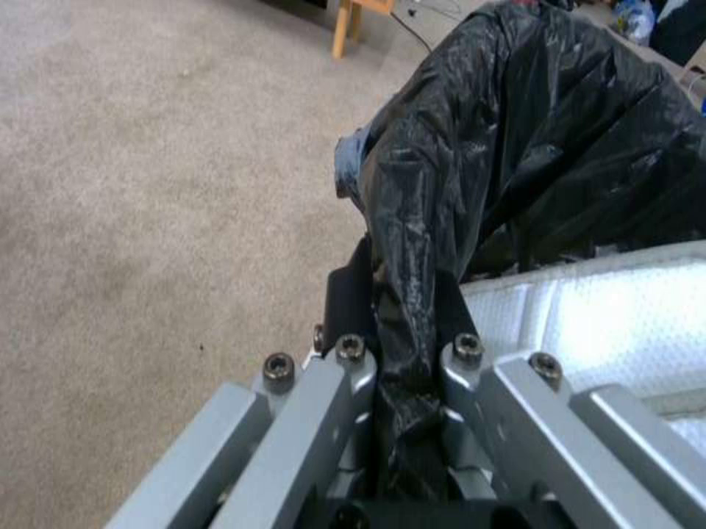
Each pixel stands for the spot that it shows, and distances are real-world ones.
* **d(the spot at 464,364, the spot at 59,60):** 1049 millimeters.
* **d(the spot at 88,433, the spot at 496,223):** 459 millimeters.
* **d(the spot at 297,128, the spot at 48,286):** 540 millimeters.
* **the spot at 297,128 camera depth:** 858 millimeters.
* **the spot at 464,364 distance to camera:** 94 millimeters.
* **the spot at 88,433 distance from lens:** 401 millimeters.
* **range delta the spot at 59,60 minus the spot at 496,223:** 601 millimeters.
